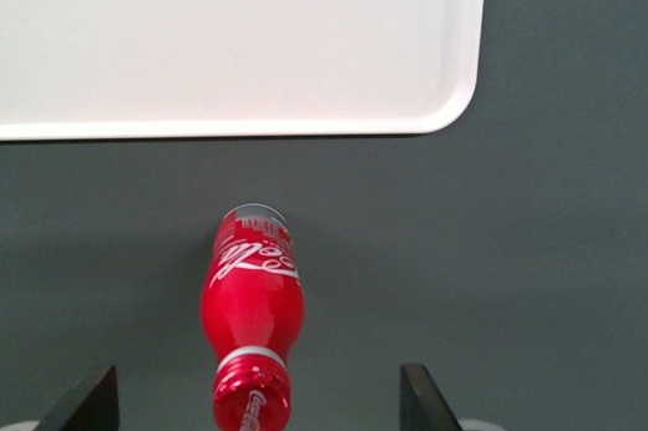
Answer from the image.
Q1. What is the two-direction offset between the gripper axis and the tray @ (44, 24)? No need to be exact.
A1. 14 cm to the left, 15 cm up

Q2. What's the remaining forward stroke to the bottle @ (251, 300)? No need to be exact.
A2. 6 cm

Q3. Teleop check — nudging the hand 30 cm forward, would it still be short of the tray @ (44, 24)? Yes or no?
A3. no

